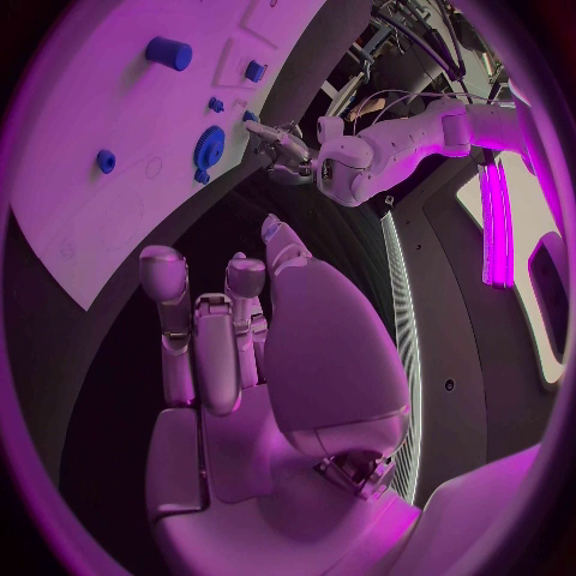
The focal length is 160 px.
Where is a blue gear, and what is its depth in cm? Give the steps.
Location: (209, 150)
Edges: (202, 169), (217, 126)
Apparent size = √((217 − 202)² + (169 − 126)²) = 46 px
True size ≈ 5.6 cm
Distance from the camera = focal length × true size / apparent size = 160 × 5.6 / 46 = 19.5 cm
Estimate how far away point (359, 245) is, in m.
1.502
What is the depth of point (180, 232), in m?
0.289
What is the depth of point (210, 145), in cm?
18.1
